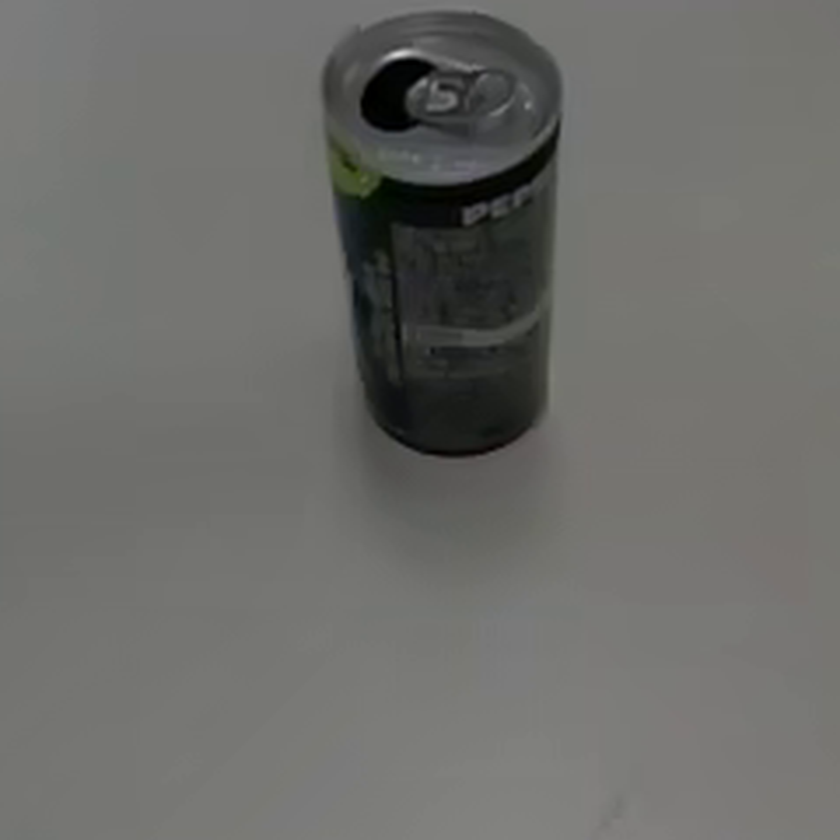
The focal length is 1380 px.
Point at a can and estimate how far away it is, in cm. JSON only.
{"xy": [439, 236], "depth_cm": 29.4}
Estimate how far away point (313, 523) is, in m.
0.351
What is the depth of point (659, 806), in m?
0.319
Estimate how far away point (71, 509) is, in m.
0.349
